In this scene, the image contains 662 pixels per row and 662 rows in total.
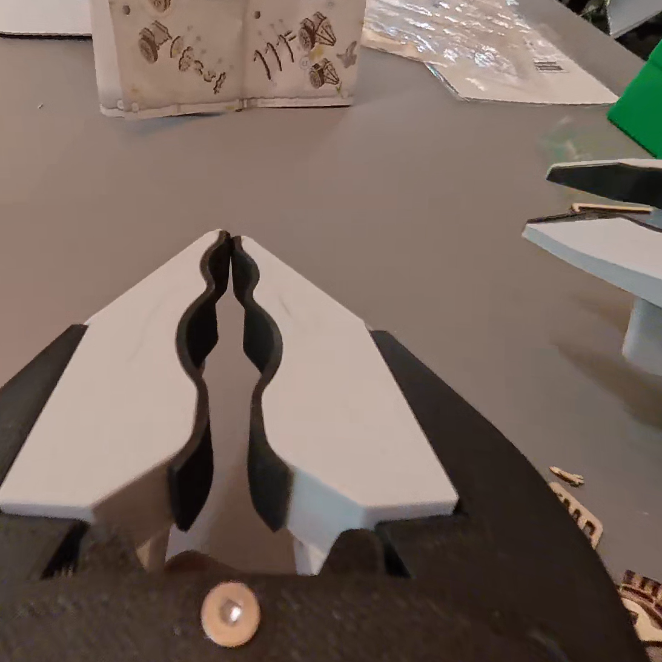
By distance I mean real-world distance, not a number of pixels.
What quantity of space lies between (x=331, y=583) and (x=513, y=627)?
0.065ft

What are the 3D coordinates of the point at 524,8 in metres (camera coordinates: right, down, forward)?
(0.209, -0.369, 0.568)

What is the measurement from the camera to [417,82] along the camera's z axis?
0.391 metres

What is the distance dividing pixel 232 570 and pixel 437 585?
0.116m

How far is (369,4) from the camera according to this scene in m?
0.450

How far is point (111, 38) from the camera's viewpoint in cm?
22.8

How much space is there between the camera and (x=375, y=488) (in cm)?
7.2

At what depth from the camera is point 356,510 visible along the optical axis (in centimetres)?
6.9

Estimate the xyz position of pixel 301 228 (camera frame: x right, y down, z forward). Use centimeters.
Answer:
(-1.9, -5.6, 25.6)

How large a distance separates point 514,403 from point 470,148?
199mm

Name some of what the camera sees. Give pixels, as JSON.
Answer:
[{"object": "thin wooden strip", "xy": [608, 207]}]

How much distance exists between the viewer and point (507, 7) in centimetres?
55.6

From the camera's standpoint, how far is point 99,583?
5.1cm

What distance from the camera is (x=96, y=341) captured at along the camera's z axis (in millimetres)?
85
